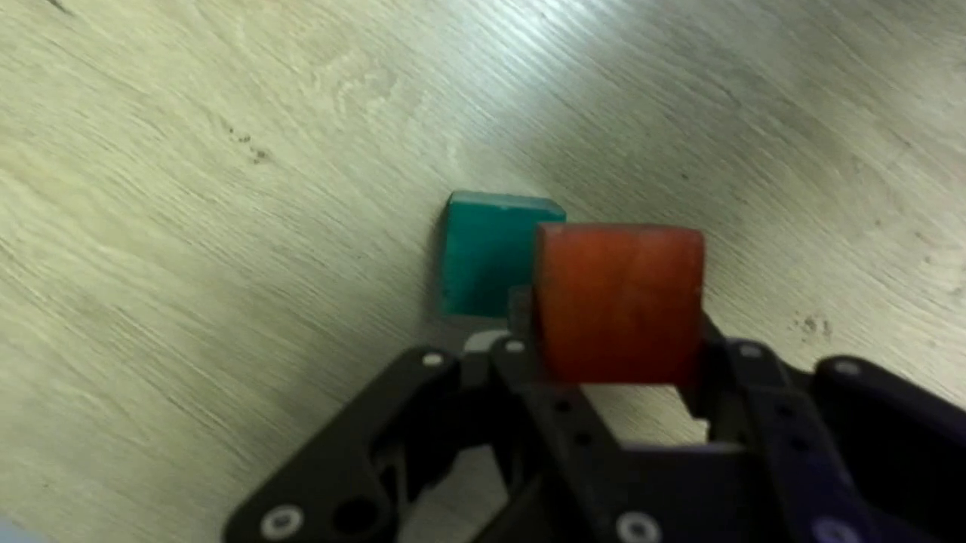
(1) Could you tell me how far apart the orange block near (619, 272) and the green block near (491, 219) really are? Round it. Tell me briefly.
Solution: ~10 cm
(2) open gripper how much for the orange block near (619, 272)? Round it. Tell me briefly.
Solution: 4 cm
(3) For this image, determine the depth of the orange block near (619, 272). Round it. Tell me briefly.
Solution: Roughly 14 cm.
(4) How much distance separates the camera from the green block near (491, 219)? Round it. Tell me briefly.
Solution: About 22 cm.
